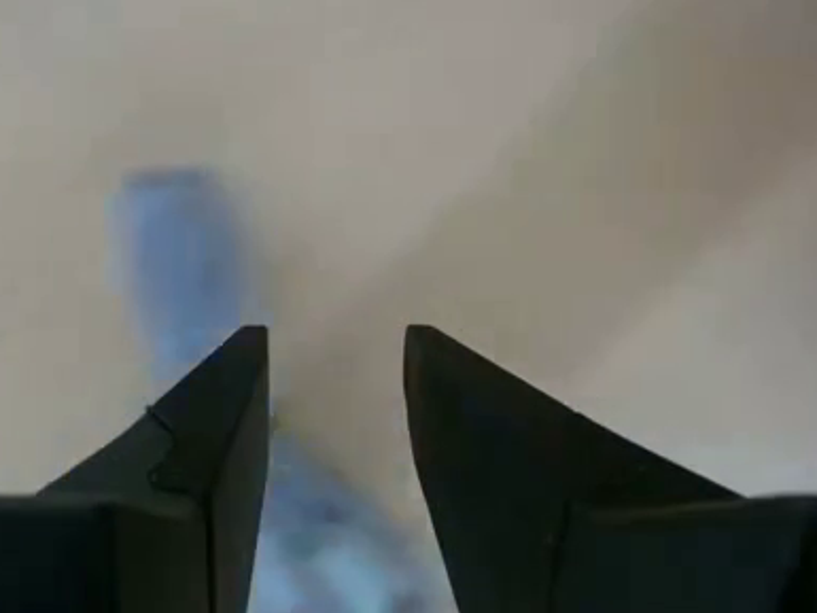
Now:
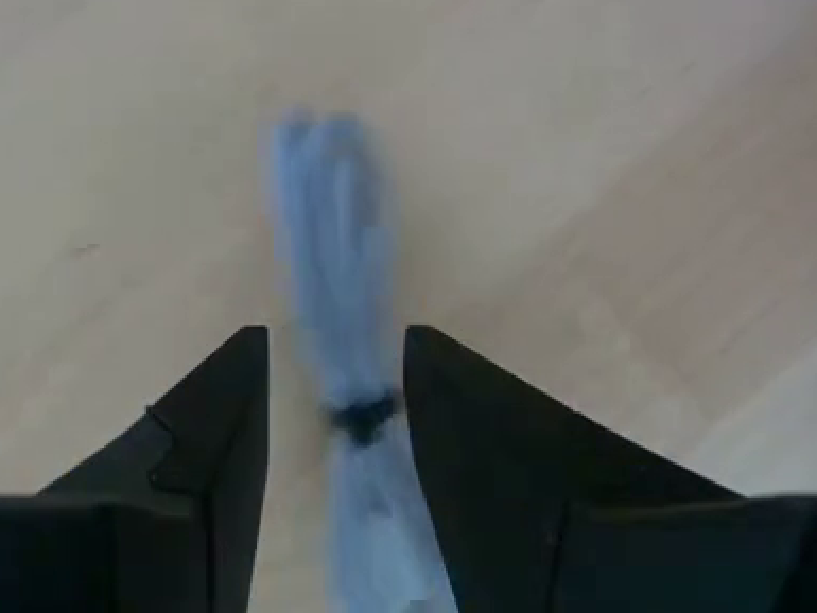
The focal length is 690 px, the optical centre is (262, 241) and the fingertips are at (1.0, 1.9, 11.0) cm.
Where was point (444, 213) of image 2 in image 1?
[293, 250]
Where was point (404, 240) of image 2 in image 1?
[259, 278]
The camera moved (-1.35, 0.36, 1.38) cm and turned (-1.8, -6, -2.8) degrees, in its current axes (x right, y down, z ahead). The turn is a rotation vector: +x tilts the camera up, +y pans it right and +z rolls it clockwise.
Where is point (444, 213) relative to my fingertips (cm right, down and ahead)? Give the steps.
Same point in image 1: (293, 250)
Lens distortion: small
Without the rotation = (293, 250) rotated by (1.8, 6, 2.8) degrees = (366, 232)
Parallax in x = 366 − 444 = -78 px
Pixels from centre = 366 − 262 = 104 px
Depth = (focal length × move right − pixels from centre × move ahead) ÷ parallax = (690 × (-1.35) − 104 × 1.38) ÷ (-78) = (-931.5 − 143.52) ÷ (-78) = -1075.02 ÷ (-78) = 13.8 cm
Right of the camera = (x − centre x) × depth ÷ focal length = (444 − 262) × 13.8 ÷ 690 = 3.6 cm
Down from the camera = (y − centre y) × depth ÷ focal length = (213 − 241) × 13.8 ÷ 690 = -0.6 cm
From the fingertips = (right, down, depth) − fingertips = (3.6, -0.6, 13.8) − (1.0, 1.9, 11.0) = (2.6, -2.5, 2.8) cm
Would the fingertips close on that exact spot? no
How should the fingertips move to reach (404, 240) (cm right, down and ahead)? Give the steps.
Same point in image 1: (259, 278)
Lens distortion: small
Without the rotation = (259, 278) rotated by (1.8, 6, 2.8) degrees = (330, 258)
Parallax in x = 330 − 404 = -74 px
Pixels from centre = 330 − 262 = 68 px
Depth = (focal length × move right − pixels from centre × move ahead) ÷ parallax = (690 × (-1.35) − 68 × 1.38) ÷ (-74) = (-931.5 − 93.84) ÷ (-74) = -1025.34 ÷ (-74) = 13.9 cm
Right of the camera = (x − centre x) × depth ÷ focal length = (404 − 262) × 13.9 ÷ 690 = 2.9 cm
Down from the camera = (y − centre y) × depth ÷ focal length = (240 − 241) × 13.9 ÷ 690 = 0.0 cm
From the fingertips = (right, down, depth) − fingertips = (2.9, 0.0, 13.9) − (1.0, 1.9, 11.0) = (1.9, -1.9, 2.9) cm
Would the fingertips close on that exact spot? no
